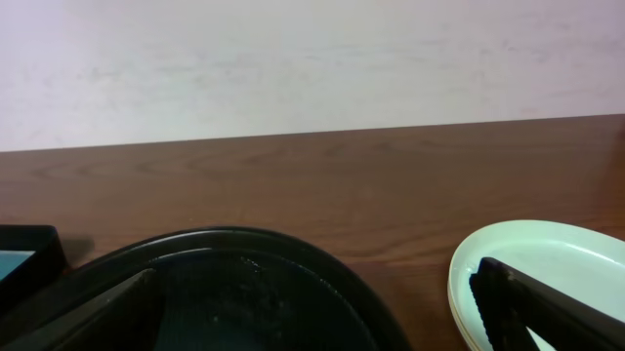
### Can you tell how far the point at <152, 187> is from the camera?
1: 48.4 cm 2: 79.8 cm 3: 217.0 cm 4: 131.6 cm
1

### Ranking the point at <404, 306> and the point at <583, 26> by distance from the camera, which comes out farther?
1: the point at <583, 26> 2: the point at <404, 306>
1

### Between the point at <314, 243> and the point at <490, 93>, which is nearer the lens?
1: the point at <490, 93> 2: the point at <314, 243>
2

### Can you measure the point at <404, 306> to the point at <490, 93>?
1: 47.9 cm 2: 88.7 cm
1

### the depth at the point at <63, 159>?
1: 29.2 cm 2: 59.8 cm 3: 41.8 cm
2

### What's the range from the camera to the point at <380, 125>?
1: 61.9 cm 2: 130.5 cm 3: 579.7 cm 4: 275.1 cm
1

